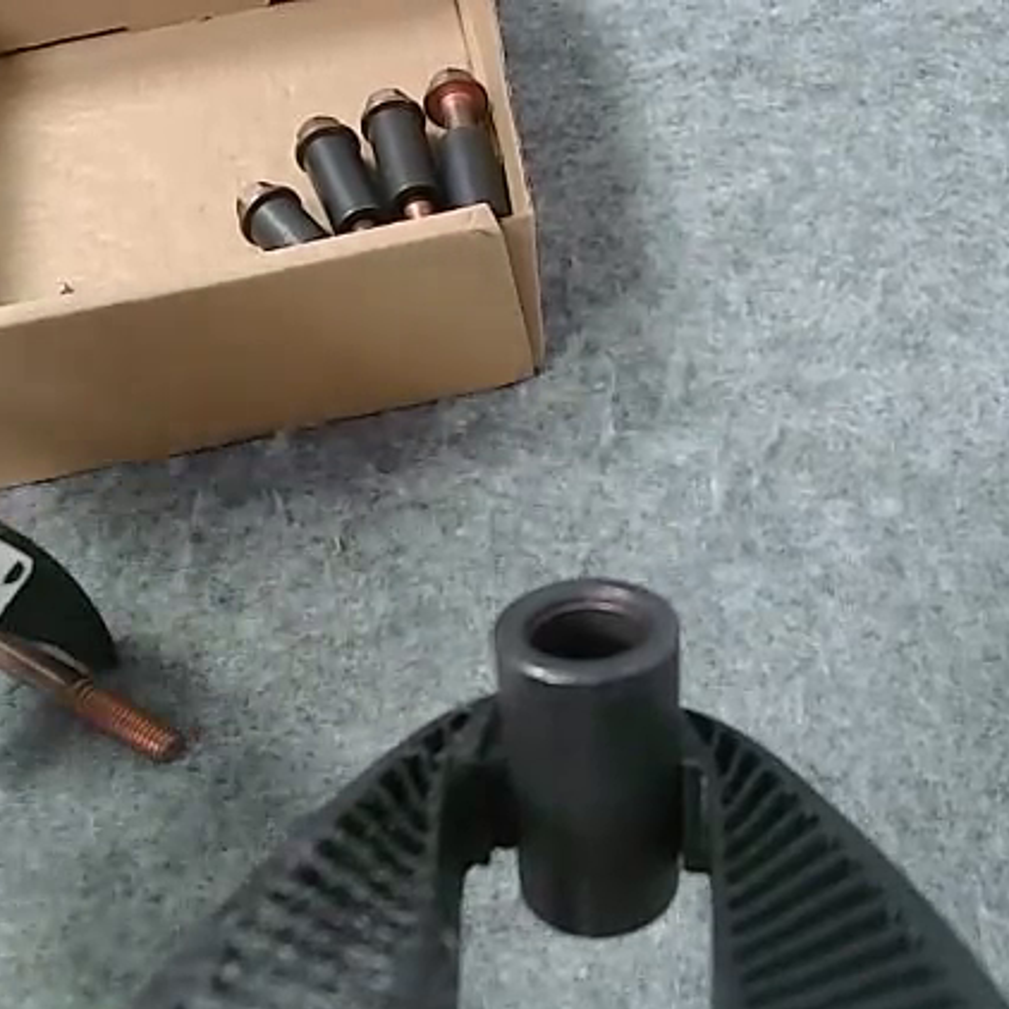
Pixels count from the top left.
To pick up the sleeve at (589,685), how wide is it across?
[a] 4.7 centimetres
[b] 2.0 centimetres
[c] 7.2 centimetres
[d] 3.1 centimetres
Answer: [b]
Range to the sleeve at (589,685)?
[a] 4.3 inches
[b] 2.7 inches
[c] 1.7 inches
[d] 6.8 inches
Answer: [a]
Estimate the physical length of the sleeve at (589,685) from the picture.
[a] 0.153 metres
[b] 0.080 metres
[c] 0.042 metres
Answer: [c]
